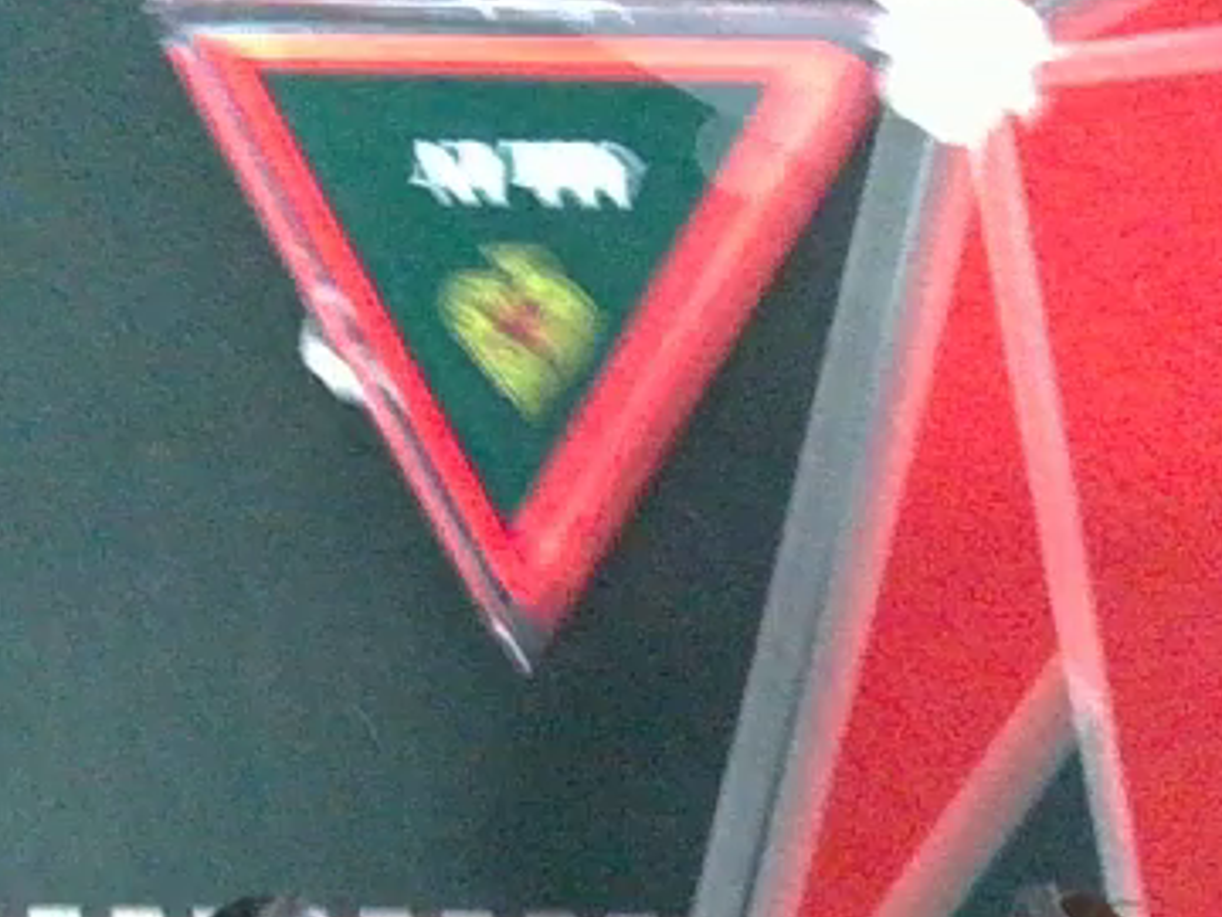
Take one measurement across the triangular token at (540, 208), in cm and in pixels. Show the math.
Real span ~ 5.7 cm
Opposite edges: (324, 337), (825, 38)
Span in pixels = sqrt((825 - 324)**2 + (337 - 38)**2) = 583 px
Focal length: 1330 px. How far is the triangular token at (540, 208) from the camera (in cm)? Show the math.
Depth = focal length * real span / span in pixels = 1330 * 5.7 / 583 = 13.0 cm
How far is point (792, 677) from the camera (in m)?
0.125
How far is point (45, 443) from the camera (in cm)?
12.5
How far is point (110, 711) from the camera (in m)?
0.123
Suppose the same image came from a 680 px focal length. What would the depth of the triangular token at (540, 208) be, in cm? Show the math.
Depth = focal length * real span / span in pixels = 680 * 5.7 / 583 = 6.6 cm
